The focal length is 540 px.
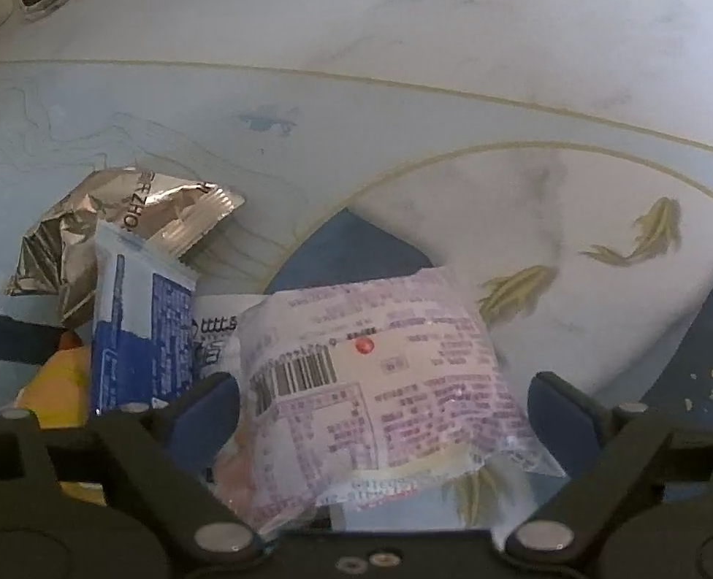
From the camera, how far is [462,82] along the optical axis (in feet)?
0.867

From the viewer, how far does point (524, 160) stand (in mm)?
232

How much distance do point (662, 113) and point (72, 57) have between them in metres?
0.416

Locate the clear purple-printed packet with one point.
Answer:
[384,383]

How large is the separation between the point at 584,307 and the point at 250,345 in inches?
4.84

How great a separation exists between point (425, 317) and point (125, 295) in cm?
10.2

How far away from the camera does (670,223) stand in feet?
0.664

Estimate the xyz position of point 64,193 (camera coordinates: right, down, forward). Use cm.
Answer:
(-16.9, -5.3, 27.9)

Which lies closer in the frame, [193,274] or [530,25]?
[193,274]

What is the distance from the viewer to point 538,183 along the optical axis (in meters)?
0.224

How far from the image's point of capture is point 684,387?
169 millimetres

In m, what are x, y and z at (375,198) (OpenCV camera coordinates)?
(0.008, -0.040, 0.235)

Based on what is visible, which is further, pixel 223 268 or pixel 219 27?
pixel 219 27

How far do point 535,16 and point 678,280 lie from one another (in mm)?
190

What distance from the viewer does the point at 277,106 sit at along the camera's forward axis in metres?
0.278

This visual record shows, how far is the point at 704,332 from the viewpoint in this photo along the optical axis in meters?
0.177

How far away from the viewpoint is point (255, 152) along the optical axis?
0.864 ft

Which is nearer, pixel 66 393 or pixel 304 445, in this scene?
pixel 304 445
